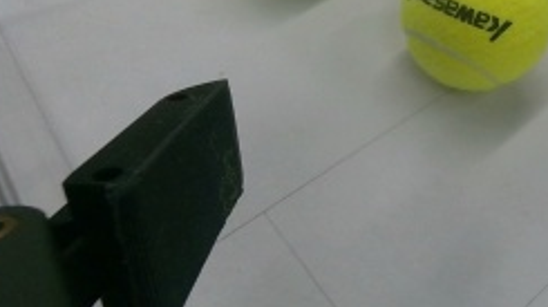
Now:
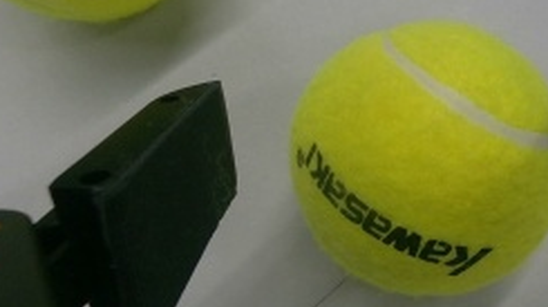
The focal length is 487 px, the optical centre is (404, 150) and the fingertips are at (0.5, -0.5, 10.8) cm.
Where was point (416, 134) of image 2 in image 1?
out of view
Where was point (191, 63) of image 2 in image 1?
[330, 2]
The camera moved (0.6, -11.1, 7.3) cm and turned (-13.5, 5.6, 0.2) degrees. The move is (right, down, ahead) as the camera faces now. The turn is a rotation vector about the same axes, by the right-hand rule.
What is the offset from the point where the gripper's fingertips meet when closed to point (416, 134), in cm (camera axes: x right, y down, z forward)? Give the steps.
In image 1: out of view, so can't triangulate
Depth ≈ 9.1 cm
Right of the camera = (x − centre x) × depth / focal length = (416 − 404) × 9.1 / 487 = 0.2 cm
Down from the camera = (y − centre y) × depth / focal length = (134 − 150) × 9.1 / 487 = -0.3 cm
Offset = (right, down, depth) − fingertips = (0.2, -0.3, 9.1) − (0.5, -0.5, 10.8) = (-0.3, 0.2, -1.7) cm
If I closed now, would that point be between the fingertips? yes
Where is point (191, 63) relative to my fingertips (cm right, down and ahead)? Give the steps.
In image 1: (330, 2)
Lens distortion: small
Corrected for the turn = (330, 2) rotated by (13.5, -5.6, -0.2) degrees = (268, -140)
Parallax in y = -140 − 63 = -203 px
Pixels from centre = -140 − 150 = -290 px
Depth = (focal length × move down − pixels from centre × move ahead) / parallax = (487 × (-11.1) − (-290) × 7.3) / (-203) = (-5405.7 − (-2117)) / (-203) = -3288.7 / (-203) = 16.2 cm
Right of the camera = (x − centre x) × depth / focal length = (191 − 404) × 16.2 / 487 = -7.1 cm
Down from the camera = (y − centre y) × depth / focal length = (63 − 150) × 16.2 / 487 = -2.9 cm
Offset = (right, down, depth) − fingertips = (-7.1, -2.9, 16.2) − (0.5, -0.5, 10.8) = (-7.6, -2.4, 5.4) cm
If I closed now, would that point be between the fingertips? no
